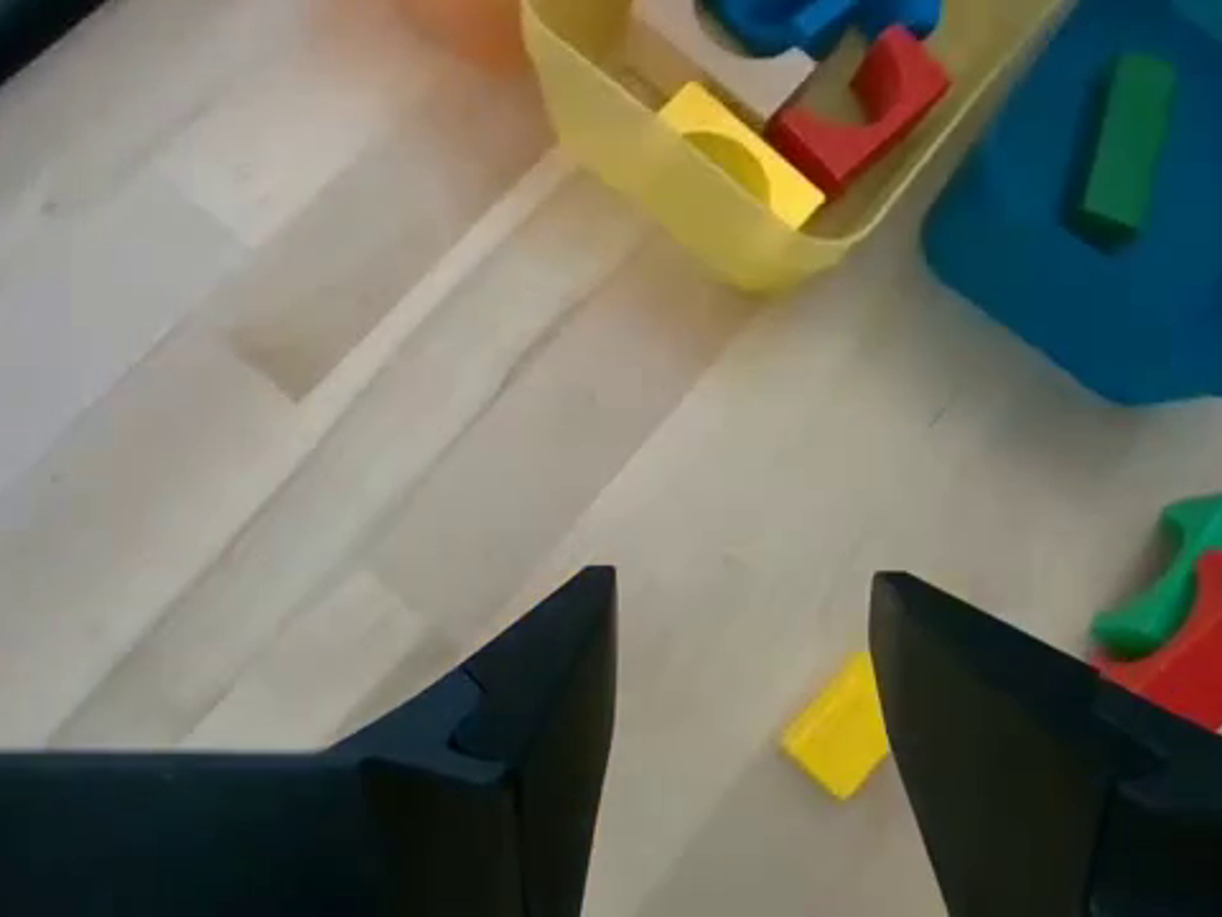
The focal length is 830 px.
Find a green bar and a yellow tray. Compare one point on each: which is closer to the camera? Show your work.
Green bar: pixel (1113, 205), depth ≈ 30.4 cm
Yellow tray: pixel (762, 253), depth ≈ 25.7 cm
Depths: 25.7 < 30.4
Closer: yellow tray
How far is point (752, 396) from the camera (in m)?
0.291
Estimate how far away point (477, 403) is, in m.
0.278
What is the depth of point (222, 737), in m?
0.251
